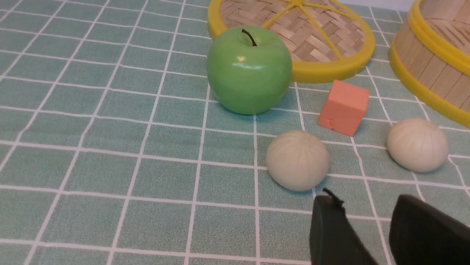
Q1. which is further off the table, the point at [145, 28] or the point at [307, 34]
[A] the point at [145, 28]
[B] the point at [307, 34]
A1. [B]

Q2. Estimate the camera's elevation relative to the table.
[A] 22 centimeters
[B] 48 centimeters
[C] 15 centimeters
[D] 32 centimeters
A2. [A]

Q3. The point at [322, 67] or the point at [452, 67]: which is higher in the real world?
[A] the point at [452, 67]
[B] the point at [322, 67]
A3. [A]

